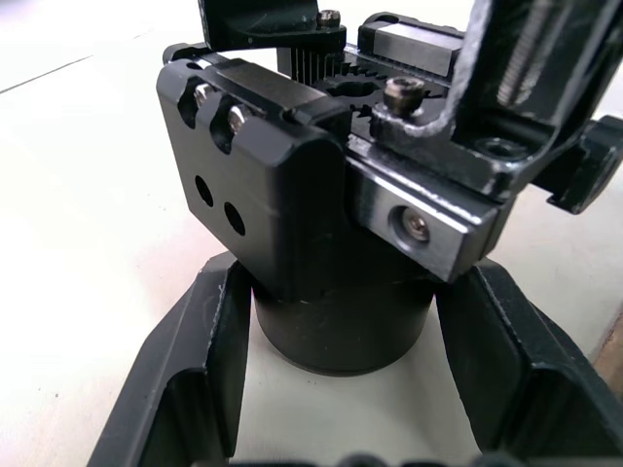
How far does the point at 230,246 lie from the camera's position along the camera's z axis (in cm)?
7.2

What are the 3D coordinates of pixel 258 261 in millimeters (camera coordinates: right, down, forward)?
(-9, 5, 65)

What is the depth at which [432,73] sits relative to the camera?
0.074 m

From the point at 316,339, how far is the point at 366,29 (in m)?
0.065

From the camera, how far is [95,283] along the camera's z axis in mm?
110

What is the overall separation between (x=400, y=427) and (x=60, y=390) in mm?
80

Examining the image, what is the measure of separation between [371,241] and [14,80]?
0.245 metres

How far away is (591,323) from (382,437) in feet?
0.208

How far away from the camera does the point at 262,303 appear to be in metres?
0.085

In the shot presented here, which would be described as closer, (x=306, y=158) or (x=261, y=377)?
(x=306, y=158)

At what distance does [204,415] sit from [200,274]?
24mm

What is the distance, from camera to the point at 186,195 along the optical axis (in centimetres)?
7.7

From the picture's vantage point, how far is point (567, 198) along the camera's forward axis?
2.44 inches

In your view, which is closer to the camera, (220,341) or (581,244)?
(220,341)

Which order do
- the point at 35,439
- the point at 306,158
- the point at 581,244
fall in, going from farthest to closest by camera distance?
the point at 581,244
the point at 35,439
the point at 306,158

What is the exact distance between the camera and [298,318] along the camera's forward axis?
0.080 metres

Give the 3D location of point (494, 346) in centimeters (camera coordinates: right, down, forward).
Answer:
(3.1, 1.9, 6.4)

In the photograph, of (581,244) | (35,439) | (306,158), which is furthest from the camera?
(581,244)

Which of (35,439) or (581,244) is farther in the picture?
(581,244)

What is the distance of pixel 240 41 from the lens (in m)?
0.075

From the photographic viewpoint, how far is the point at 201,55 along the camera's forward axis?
0.072 metres

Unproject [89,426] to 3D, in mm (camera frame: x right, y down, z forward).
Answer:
(-49, 43, 83)
